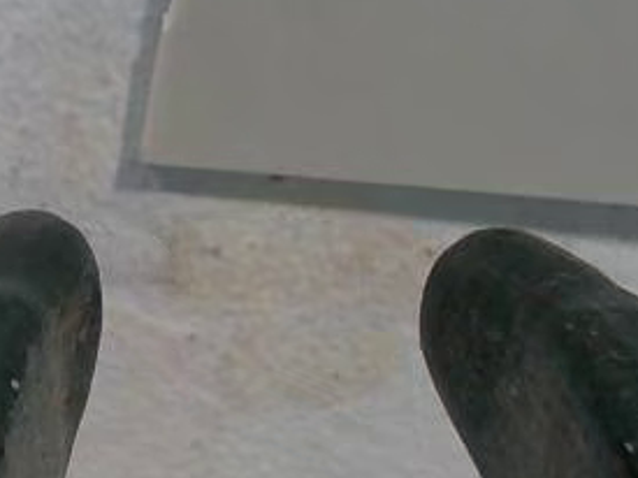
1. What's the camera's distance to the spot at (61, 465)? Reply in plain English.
0.085 m, roughly.
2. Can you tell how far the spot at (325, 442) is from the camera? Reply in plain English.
I'd say 0.205 m.
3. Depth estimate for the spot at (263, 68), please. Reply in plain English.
Roughly 0.147 m from the viewpoint.
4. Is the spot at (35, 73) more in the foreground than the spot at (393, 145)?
Yes
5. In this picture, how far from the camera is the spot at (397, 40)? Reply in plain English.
That's 0.149 m.
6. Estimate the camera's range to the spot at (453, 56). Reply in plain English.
The spot at (453, 56) sits about 0.153 m away.
